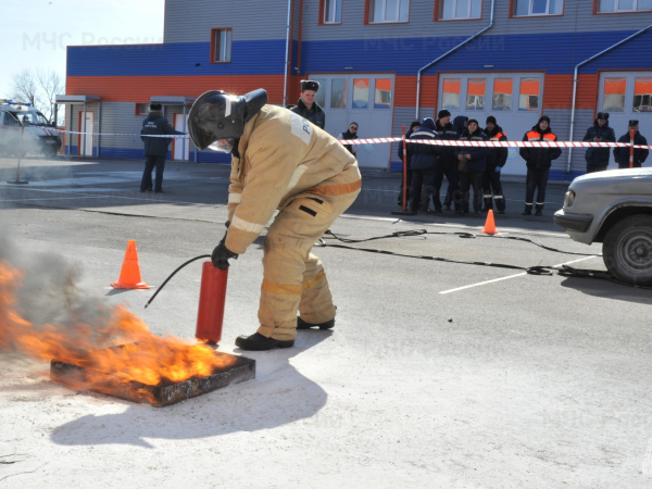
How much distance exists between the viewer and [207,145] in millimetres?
5097

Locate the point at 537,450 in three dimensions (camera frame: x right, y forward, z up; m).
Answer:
(0.95, 3.70, -0.93)

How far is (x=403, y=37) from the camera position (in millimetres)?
32297

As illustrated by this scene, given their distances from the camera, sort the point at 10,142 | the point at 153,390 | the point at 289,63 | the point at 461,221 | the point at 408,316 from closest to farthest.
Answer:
1. the point at 153,390
2. the point at 408,316
3. the point at 461,221
4. the point at 10,142
5. the point at 289,63

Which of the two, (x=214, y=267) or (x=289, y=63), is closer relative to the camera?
(x=214, y=267)

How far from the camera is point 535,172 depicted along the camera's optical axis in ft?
53.1

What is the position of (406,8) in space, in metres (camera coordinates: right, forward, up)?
(3.21, 32.55, 9.38)

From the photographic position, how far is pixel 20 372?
4.56m

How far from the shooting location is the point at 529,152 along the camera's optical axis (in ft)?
52.8

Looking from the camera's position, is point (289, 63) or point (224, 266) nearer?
point (224, 266)

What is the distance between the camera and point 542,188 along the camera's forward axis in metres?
16.3

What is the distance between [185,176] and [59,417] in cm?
2251

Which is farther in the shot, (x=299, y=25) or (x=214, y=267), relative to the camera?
(x=299, y=25)

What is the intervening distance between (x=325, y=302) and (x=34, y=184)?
1554 cm

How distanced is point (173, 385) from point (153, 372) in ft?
0.88

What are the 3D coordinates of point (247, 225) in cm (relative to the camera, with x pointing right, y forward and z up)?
(-46, 478, 11)

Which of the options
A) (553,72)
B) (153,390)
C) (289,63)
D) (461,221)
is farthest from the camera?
(289,63)

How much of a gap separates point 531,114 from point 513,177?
92.4 inches

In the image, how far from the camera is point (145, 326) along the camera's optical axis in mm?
5159

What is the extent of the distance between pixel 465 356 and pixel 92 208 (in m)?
10.6

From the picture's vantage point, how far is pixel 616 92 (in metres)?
28.3

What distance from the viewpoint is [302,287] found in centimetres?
573

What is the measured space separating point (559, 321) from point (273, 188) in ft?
10.1
